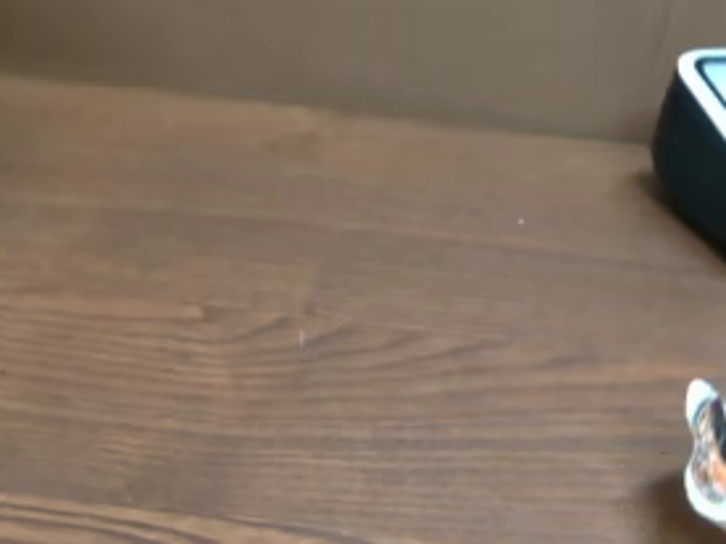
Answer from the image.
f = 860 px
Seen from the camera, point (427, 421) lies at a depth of 35.9 centimetres.
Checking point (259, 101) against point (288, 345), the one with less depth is point (288, 345).
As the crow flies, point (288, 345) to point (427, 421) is 7.4 centimetres.
